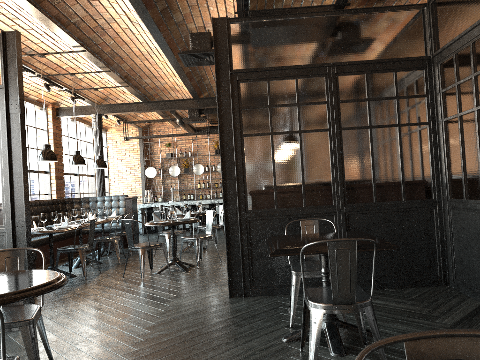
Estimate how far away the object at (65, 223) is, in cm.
635.9
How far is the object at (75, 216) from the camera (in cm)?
729.8
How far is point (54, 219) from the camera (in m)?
6.421
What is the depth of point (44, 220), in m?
6.161
